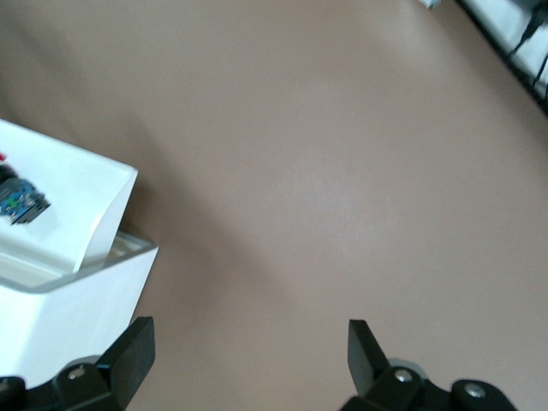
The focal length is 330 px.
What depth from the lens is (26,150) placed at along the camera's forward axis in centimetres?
38.0

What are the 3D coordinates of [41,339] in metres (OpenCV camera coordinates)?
(-0.210, 0.119, 0.294)

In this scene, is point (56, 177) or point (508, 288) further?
point (508, 288)

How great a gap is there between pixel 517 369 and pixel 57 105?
849mm

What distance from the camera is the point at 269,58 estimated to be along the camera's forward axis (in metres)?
0.516

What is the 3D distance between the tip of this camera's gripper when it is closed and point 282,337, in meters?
0.398

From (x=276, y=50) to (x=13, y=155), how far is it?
15.04 inches

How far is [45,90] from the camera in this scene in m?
0.512

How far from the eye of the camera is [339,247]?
0.527m

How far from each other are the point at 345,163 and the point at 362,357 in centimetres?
42.7

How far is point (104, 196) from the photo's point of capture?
0.379 m

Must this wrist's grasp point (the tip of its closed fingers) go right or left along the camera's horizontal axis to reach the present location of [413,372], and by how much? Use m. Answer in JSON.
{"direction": "right", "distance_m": 0.055}

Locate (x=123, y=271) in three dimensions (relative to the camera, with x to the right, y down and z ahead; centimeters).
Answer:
(-19.2, 8.1, 41.5)

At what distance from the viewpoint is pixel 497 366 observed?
53.6 centimetres

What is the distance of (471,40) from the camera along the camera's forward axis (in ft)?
1.699

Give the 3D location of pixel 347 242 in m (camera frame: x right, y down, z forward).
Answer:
(0.113, 0.057, 0.527)

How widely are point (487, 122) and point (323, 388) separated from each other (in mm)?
503

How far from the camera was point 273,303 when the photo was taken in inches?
20.83

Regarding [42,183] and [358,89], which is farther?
[358,89]

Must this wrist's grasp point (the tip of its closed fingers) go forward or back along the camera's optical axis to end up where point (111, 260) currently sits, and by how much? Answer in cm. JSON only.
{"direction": "forward", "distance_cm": 22.9}

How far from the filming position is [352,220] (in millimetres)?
526

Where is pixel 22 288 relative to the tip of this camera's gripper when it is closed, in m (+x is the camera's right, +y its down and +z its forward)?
(-0.200, 0.008, 0.109)

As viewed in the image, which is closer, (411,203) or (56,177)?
(56,177)

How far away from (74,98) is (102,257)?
0.944 feet

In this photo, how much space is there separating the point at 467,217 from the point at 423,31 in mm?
304
